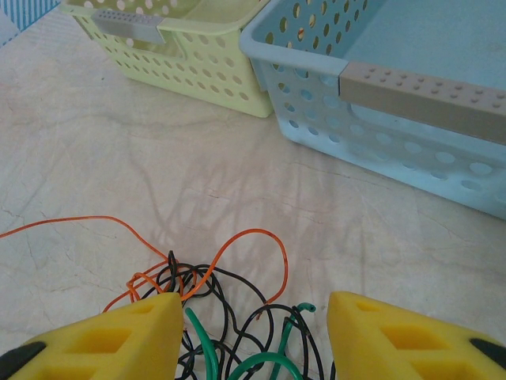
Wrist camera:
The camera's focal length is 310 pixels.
- axial distance tip to the yellow basket located at (175, 45): 171mm
- axial distance tip to the blue basket located at (301, 43): 156mm
- planar gripper move to the blue basket located at (301, 43): right: 32mm / up: 70mm
